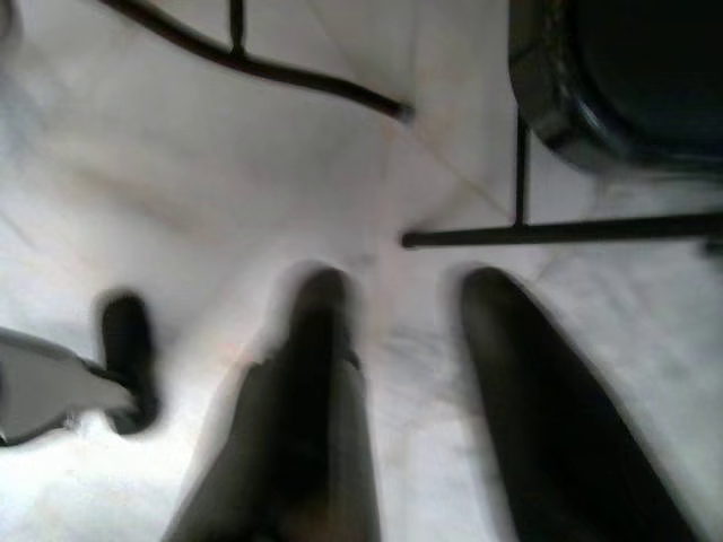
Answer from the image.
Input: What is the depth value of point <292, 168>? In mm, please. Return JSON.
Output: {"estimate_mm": 620}
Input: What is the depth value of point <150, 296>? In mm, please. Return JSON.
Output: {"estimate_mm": 616}
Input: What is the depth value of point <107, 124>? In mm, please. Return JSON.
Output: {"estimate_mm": 608}
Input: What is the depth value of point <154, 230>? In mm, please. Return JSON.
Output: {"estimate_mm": 615}
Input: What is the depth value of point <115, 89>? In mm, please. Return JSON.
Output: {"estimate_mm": 606}
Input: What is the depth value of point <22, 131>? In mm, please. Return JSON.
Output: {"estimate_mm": 606}
